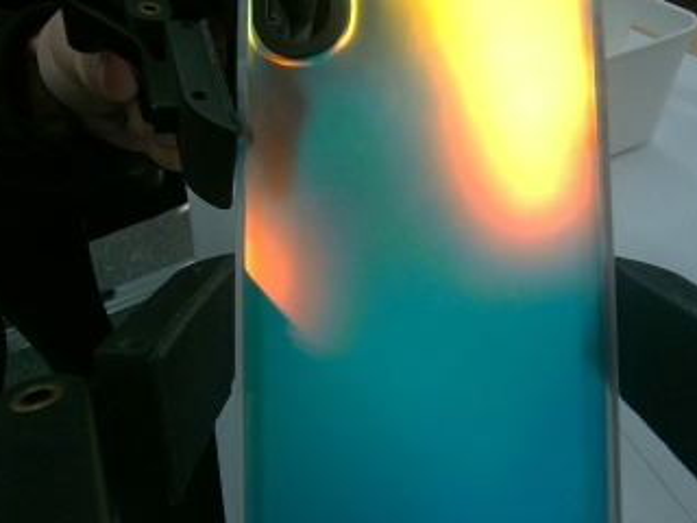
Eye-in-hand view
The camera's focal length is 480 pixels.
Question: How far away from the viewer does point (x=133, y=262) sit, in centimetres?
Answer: 175.0 cm

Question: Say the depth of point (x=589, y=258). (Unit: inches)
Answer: 3.1 in

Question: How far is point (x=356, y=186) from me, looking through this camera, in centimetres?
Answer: 8.3 cm

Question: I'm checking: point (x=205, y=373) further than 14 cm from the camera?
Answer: No

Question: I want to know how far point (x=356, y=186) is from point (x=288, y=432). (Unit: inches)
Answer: 1.7 in

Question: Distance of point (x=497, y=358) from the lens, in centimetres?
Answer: 7.7 cm

